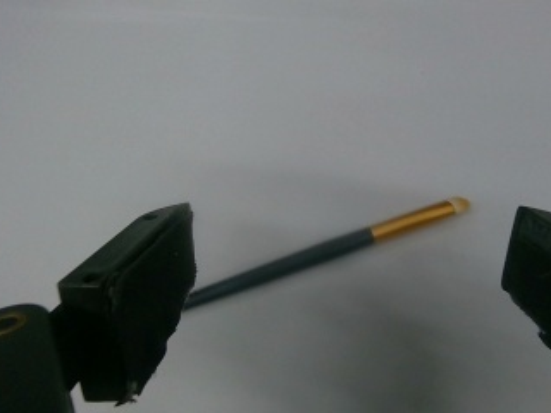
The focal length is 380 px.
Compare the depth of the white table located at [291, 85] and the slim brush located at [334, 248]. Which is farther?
The white table

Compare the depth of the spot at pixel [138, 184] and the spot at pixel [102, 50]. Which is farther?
The spot at pixel [102, 50]

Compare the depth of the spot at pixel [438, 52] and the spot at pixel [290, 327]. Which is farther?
The spot at pixel [438, 52]

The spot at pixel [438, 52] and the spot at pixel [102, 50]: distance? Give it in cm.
20.5 centimetres

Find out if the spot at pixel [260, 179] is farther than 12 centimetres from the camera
Yes

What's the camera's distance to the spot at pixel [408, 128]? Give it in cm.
18.0 centimetres

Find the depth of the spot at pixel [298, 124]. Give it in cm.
19.4 centimetres

